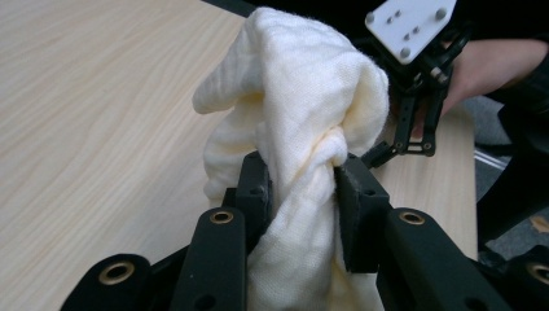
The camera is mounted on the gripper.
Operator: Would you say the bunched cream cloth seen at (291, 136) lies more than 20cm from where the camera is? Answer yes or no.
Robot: No.
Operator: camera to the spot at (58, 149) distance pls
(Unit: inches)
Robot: Estimated at 9.5in.
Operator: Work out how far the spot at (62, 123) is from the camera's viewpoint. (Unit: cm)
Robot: Roughly 25.6cm.
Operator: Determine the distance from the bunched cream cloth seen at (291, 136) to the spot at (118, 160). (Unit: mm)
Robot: That's roughly 211mm.
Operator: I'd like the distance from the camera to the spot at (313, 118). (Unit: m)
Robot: Depth: 0.090m.
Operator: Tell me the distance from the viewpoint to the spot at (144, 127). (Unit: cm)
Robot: It's about 26.8cm away.
